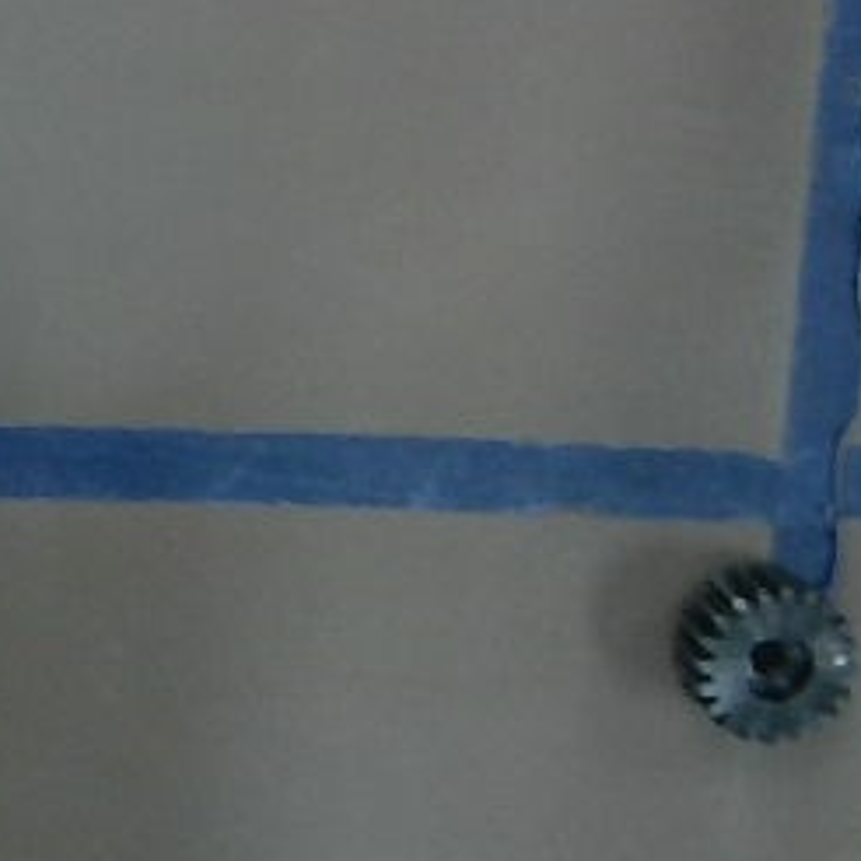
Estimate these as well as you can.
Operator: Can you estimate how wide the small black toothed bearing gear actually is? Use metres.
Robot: 0.025
